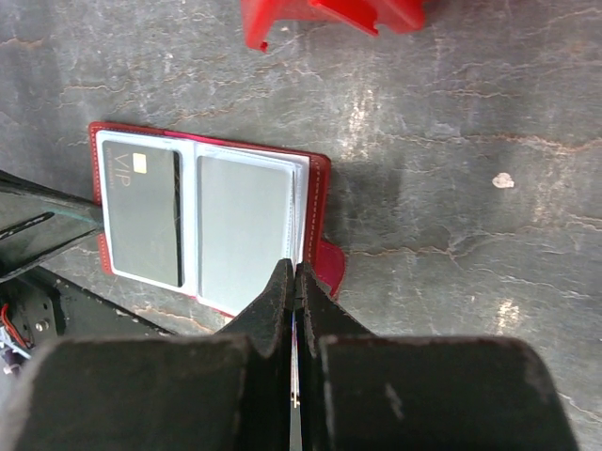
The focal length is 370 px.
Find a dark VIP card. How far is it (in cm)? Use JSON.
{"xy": [143, 174], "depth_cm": 21.3}
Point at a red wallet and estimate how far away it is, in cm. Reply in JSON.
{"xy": [326, 258], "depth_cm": 18.3}
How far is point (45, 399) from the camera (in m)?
0.031
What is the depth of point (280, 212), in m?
0.182
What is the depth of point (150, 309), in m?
0.267
